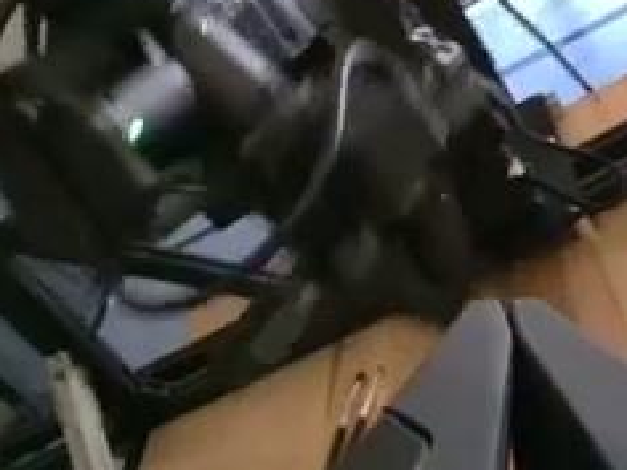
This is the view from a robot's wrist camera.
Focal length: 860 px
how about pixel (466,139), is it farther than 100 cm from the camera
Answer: no
